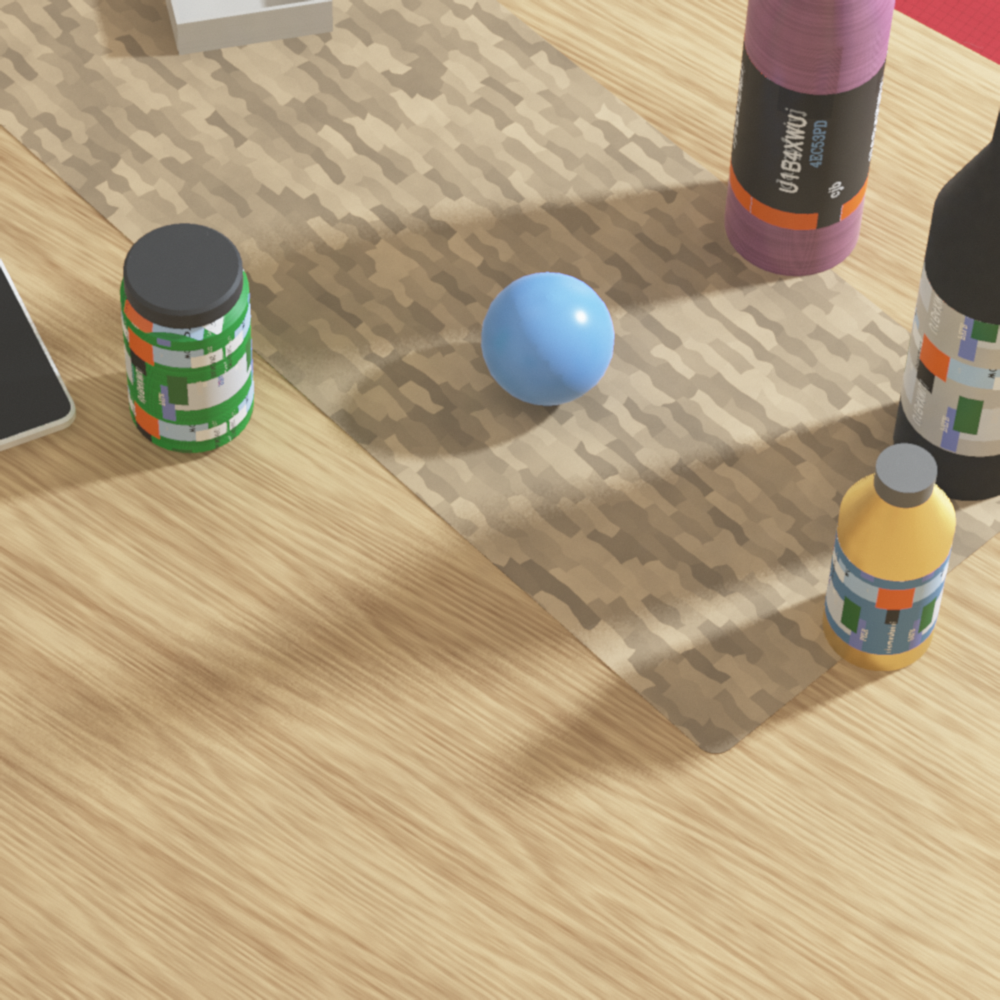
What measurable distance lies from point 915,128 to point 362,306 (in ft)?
1.119

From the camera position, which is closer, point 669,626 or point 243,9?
point 669,626

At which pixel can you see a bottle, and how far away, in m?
(889, 562), 1.927 m

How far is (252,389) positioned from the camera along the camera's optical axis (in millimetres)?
2073

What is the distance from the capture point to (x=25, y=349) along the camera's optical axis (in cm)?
210.5

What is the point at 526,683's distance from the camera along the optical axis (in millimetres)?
1996

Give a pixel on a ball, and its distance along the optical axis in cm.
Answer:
(547, 339), 204.6 cm

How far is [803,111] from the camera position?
2.047m

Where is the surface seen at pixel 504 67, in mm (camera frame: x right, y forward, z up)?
(3, 2242, 249)

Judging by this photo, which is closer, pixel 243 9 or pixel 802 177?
pixel 802 177

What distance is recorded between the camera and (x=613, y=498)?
2.064m

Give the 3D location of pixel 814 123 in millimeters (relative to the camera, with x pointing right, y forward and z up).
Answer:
(166, 2053, 198)

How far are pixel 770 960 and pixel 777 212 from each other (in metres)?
0.436

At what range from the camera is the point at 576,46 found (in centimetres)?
225.4

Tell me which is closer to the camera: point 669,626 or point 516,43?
point 669,626

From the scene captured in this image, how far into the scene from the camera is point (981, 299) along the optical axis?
1935mm

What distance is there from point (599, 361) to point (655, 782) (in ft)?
0.784

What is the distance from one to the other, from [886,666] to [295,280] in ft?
1.314

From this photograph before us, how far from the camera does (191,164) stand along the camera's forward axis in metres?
2.194
